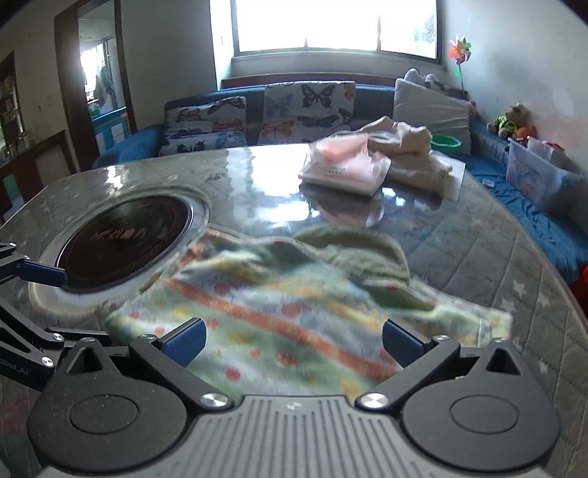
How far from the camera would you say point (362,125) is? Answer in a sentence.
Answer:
Looking through the camera, point (362,125) is about 169.1 cm away.
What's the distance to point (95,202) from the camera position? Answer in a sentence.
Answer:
In camera coordinates, point (95,202) has a depth of 43.7 cm.
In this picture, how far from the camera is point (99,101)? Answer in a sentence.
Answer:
The distance between the lens and point (99,101) is 271.6 cm.
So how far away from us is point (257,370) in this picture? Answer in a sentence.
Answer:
The picture puts point (257,370) at a depth of 16.0 cm.
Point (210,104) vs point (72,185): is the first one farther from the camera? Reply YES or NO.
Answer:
YES
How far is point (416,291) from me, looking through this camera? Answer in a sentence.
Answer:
Point (416,291) appears at a camera distance of 21.3 cm.
